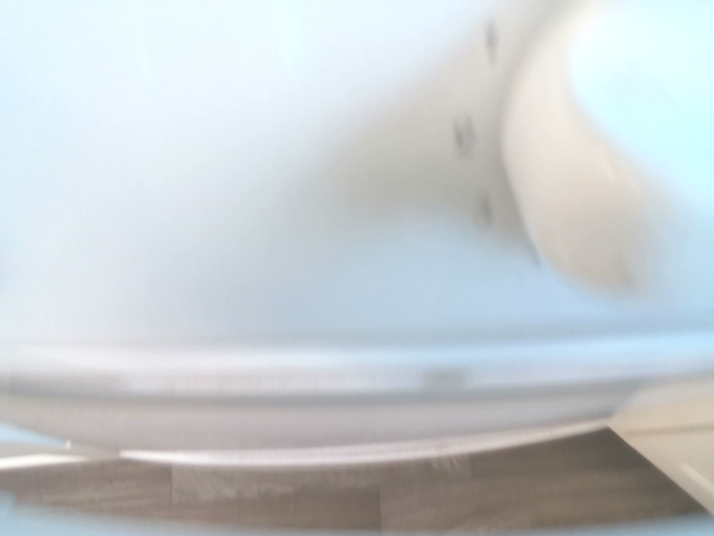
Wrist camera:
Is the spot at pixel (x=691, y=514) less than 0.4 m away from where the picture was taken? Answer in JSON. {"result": false}
